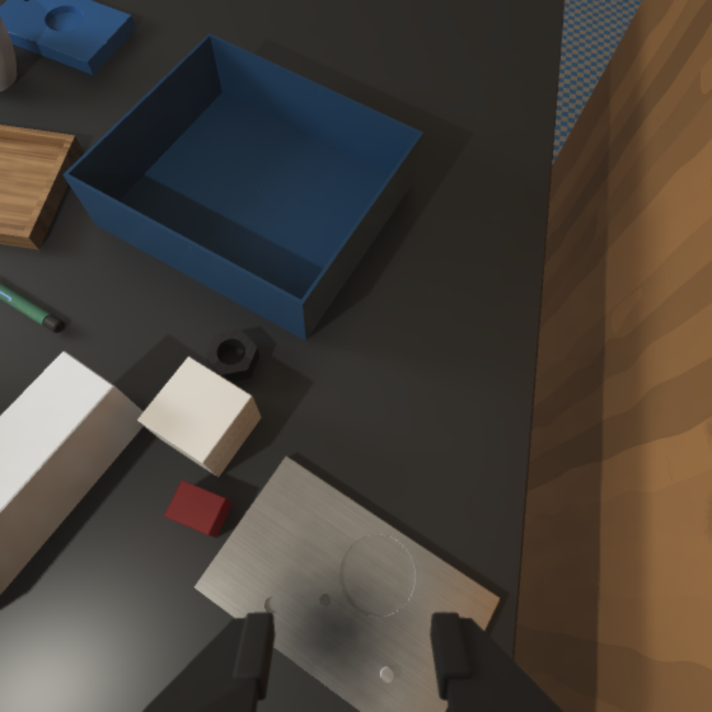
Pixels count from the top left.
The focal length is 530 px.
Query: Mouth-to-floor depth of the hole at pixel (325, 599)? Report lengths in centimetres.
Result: 0.7
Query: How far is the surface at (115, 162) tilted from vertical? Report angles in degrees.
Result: 0
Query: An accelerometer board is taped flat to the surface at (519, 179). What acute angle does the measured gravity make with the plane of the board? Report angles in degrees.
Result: 90
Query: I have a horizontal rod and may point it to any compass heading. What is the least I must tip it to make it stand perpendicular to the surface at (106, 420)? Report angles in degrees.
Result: 0
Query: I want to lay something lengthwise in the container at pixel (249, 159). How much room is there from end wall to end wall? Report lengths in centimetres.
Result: 19.6
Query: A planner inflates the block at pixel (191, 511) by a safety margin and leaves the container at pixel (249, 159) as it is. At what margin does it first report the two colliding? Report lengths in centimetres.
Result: 12.8
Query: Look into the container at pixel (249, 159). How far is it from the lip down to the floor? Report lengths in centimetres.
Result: 5.6
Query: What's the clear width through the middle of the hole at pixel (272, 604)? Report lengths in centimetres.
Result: 1.0
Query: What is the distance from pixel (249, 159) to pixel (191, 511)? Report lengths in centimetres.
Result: 30.0
